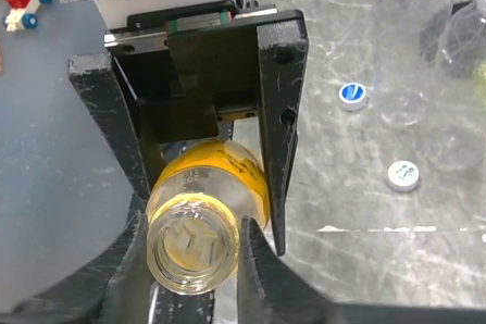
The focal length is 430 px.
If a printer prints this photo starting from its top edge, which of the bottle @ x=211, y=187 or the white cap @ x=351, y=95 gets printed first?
The white cap
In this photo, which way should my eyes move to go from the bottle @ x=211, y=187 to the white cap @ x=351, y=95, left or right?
Right
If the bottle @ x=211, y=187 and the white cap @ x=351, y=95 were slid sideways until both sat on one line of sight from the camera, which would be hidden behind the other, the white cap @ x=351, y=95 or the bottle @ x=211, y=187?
The white cap
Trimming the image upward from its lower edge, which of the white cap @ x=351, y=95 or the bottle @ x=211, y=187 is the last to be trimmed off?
The white cap
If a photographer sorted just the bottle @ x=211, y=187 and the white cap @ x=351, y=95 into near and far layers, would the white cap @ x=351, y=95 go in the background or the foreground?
The background
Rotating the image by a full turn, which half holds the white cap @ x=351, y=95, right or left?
Right
